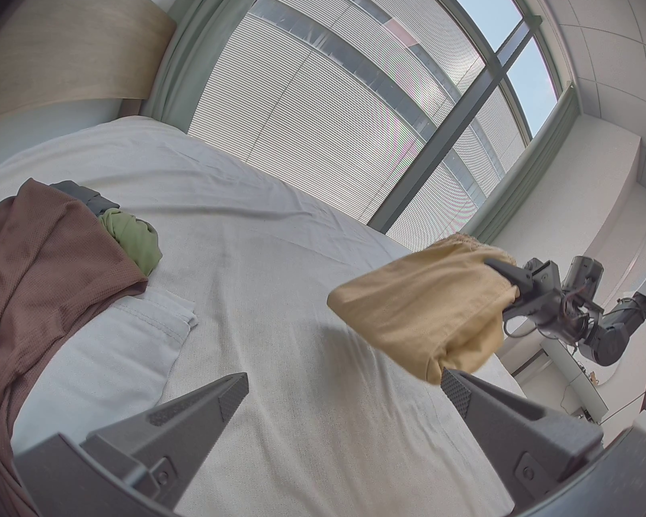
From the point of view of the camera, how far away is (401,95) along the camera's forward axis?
1046 millimetres

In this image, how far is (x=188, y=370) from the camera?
189 mm

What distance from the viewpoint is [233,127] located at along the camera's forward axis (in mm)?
963

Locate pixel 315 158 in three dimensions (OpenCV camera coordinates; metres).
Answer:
(-0.051, -0.592, 1.179)

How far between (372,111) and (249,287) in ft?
4.119

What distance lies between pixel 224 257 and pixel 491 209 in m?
2.013

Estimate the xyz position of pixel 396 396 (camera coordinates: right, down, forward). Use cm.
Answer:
(12.7, 24.3, 30.8)

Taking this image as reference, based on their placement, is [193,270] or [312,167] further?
[312,167]

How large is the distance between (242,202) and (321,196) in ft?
2.674

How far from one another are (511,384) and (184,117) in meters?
1.971

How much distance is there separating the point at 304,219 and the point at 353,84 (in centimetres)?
89.6

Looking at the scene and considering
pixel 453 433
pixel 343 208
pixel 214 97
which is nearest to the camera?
pixel 453 433

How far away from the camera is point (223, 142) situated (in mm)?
993

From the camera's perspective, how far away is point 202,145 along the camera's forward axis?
2.717 ft

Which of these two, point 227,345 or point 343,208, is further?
point 343,208

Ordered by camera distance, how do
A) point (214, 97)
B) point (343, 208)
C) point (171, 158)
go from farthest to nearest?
point (343, 208)
point (214, 97)
point (171, 158)

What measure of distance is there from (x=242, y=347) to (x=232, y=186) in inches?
21.73

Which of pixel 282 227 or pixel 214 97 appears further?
pixel 214 97

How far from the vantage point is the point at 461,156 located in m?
1.262

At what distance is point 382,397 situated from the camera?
29.4 centimetres

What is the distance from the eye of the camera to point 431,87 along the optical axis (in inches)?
40.50

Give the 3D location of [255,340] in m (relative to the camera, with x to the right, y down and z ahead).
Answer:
(-0.095, 0.111, 0.270)

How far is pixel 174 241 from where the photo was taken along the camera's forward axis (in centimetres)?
32.0
